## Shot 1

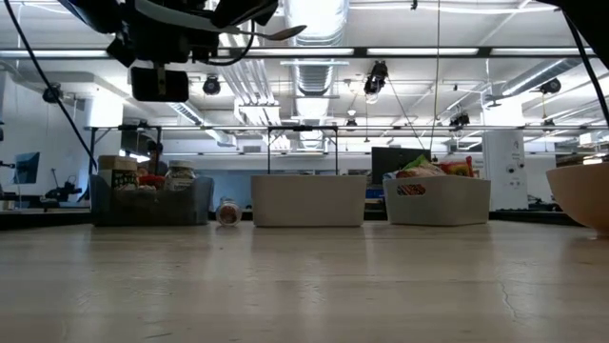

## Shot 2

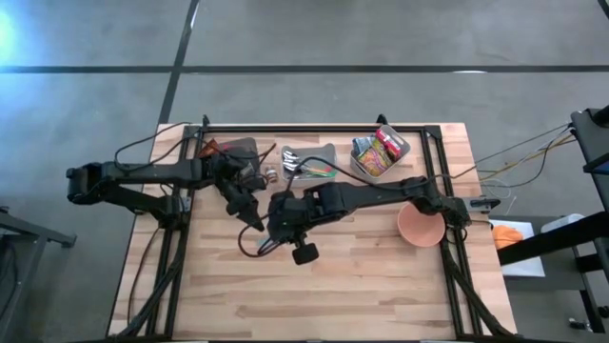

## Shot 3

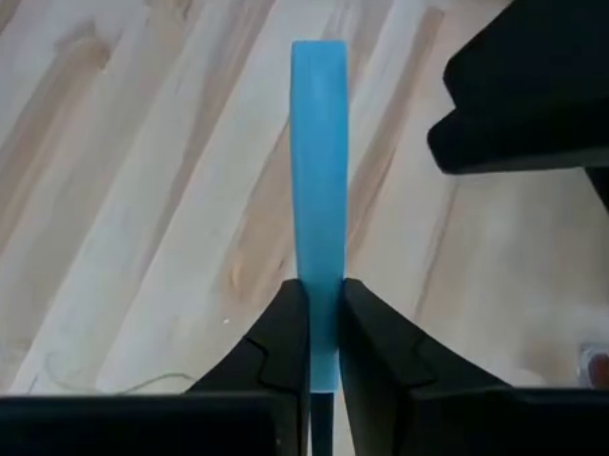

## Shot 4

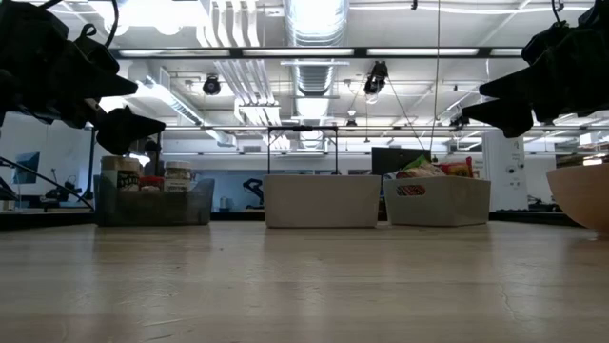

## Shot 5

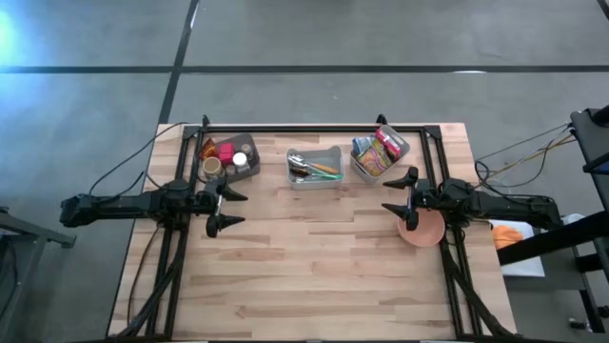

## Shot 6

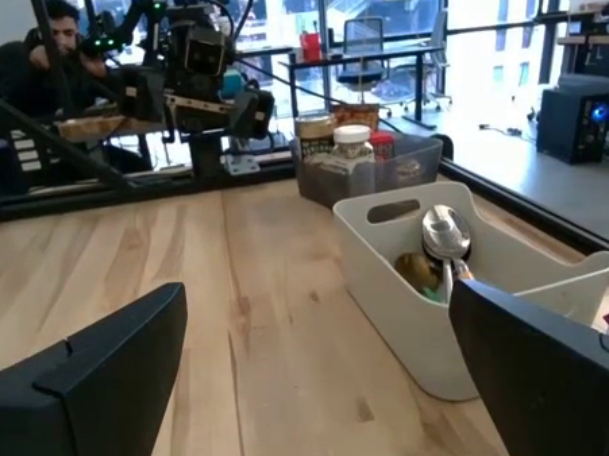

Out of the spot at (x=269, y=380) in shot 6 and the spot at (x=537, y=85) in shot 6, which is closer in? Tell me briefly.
Should be the spot at (x=269, y=380) in shot 6.

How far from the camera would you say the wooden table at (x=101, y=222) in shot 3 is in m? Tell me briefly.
Looks like 0.292 metres.

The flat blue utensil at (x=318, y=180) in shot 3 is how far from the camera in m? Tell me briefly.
Its depth is about 0.107 metres.

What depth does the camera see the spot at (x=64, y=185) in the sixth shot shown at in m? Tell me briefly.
Its depth is about 0.780 metres.

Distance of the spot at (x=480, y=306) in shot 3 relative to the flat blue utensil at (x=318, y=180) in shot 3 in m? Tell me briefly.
It's about 0.264 metres.

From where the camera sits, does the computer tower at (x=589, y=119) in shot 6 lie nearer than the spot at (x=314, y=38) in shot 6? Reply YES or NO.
YES.

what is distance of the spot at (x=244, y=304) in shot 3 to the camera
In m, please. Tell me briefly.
It's roughly 0.298 metres from the lens.

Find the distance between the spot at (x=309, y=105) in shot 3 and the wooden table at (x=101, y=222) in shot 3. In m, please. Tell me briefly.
0.234 metres or so.

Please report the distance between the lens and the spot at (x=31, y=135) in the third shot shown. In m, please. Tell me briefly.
Its depth is about 0.294 metres.

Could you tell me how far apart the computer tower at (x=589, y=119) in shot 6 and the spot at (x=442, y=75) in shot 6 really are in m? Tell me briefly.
1.602 metres or so.

